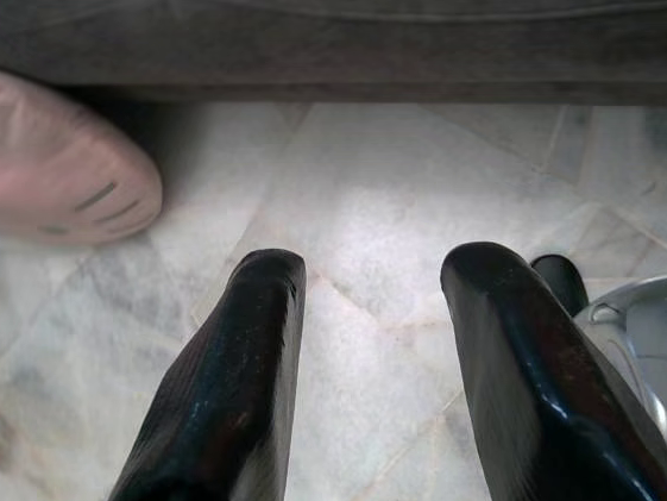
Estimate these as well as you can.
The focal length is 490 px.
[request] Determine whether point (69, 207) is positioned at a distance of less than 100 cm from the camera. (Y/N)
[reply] Y.
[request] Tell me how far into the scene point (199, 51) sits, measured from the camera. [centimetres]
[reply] 39.1 cm.
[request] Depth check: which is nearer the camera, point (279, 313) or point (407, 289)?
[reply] Point (279, 313).
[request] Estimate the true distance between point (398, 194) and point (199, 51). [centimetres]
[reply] 33.8 cm.
